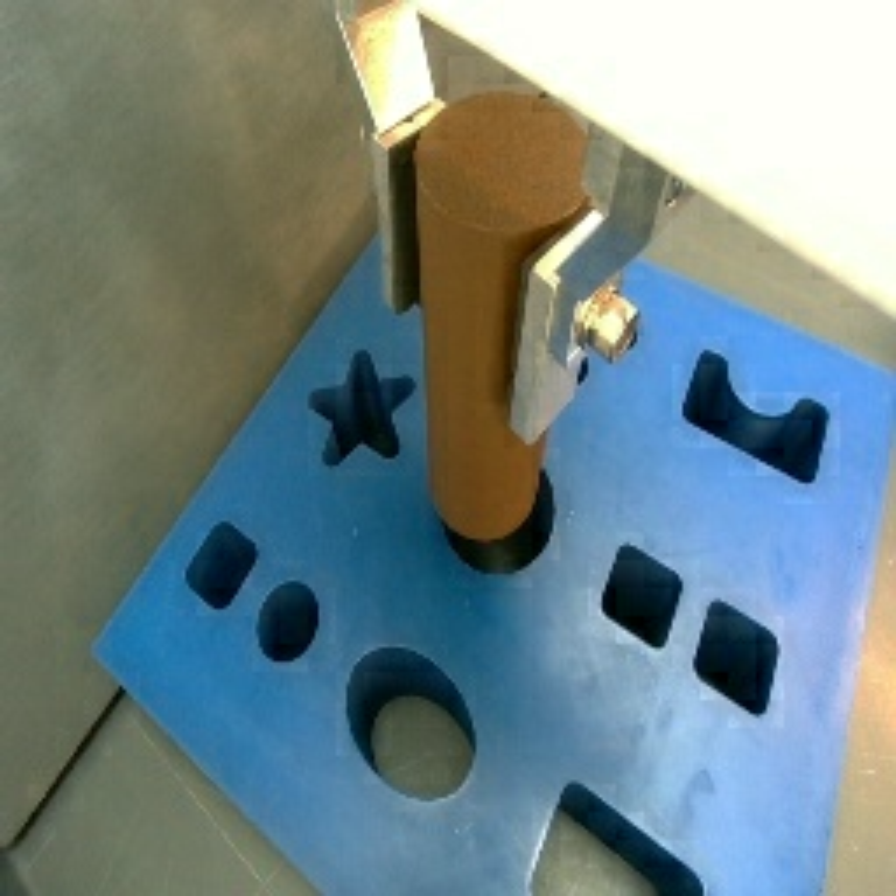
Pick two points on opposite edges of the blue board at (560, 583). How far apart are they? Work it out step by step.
Physical size ≈ 25.4 cm
Endpoints: (154, 557), (863, 603)
Size in the image = √((863 − 154)² + (603 − 557)²) = 710 px
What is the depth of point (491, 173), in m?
0.126
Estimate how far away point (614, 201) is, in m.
0.100
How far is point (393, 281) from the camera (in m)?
0.152
